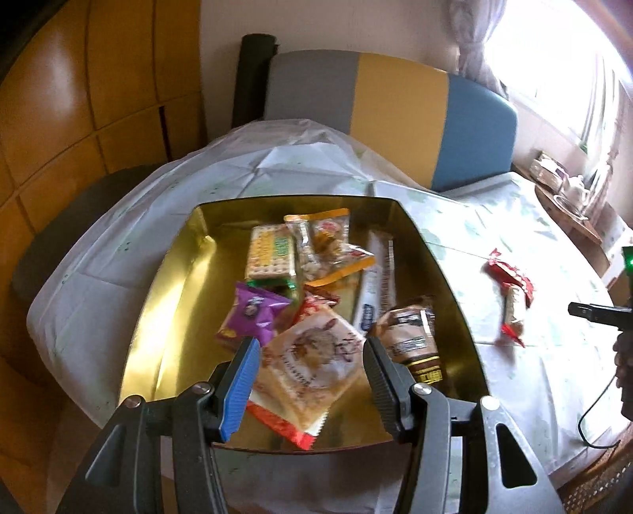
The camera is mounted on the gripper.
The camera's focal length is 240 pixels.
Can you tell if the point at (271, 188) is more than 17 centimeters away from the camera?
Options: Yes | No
Yes

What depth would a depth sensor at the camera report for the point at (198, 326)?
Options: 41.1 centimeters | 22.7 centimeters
22.7 centimeters

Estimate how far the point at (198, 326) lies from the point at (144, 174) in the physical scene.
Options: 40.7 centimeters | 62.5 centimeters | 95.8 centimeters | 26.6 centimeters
62.5 centimeters

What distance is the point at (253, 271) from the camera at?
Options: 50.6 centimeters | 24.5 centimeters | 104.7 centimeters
24.5 centimeters

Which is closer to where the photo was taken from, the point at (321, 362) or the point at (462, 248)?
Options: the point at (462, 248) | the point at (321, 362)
the point at (321, 362)

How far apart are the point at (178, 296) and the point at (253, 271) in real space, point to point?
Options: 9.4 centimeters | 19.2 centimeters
9.4 centimeters

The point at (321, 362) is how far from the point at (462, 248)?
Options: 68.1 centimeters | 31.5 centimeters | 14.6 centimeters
31.5 centimeters

